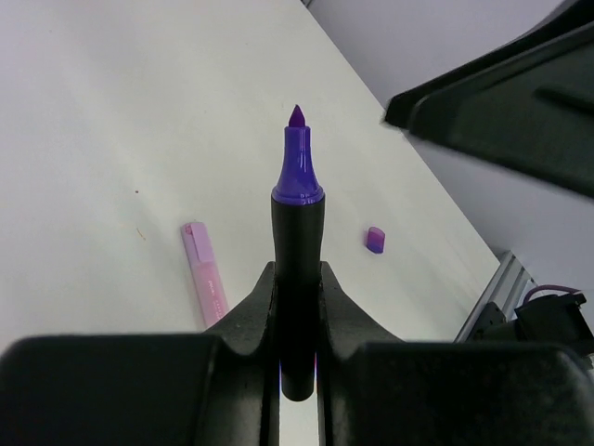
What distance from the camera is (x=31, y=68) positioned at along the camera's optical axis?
0.35m

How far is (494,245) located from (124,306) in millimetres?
734

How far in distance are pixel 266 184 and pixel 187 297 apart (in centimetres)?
17.9

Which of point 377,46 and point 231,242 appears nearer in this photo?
point 231,242

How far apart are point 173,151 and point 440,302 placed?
0.41 metres

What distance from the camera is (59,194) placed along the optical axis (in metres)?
0.30

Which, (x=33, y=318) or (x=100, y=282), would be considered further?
(x=100, y=282)

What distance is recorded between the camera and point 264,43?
61.5 centimetres

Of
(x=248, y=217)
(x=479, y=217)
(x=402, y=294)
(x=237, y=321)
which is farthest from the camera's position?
(x=479, y=217)

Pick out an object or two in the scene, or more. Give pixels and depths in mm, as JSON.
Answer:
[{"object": "purple-tipped marker", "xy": [297, 213], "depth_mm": 107}]

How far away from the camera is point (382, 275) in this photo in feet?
1.59

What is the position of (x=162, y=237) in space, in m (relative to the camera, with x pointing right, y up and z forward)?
(-0.129, -0.012, 0.335)

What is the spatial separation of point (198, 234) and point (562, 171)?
0.29m

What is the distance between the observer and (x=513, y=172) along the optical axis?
0.11 metres

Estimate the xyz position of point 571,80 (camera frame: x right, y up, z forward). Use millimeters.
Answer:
(72, 38, 96)

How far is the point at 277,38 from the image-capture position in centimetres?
65.0

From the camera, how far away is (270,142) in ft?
1.60

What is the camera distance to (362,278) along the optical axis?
1.507 feet
